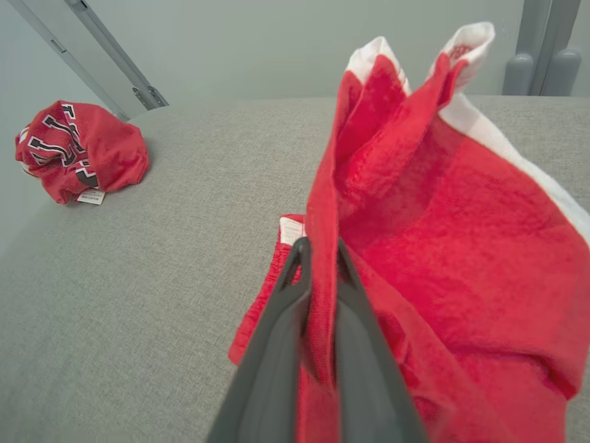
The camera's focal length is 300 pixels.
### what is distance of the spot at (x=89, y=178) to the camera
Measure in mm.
I'd say 343 mm.

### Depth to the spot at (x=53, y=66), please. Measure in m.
Roughly 0.706 m from the viewpoint.

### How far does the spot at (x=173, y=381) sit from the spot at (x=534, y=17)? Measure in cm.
Estimated: 59.4 cm.

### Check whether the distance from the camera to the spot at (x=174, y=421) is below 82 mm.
no

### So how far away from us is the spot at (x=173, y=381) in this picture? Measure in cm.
That's 19.9 cm.

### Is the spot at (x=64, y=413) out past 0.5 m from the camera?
no

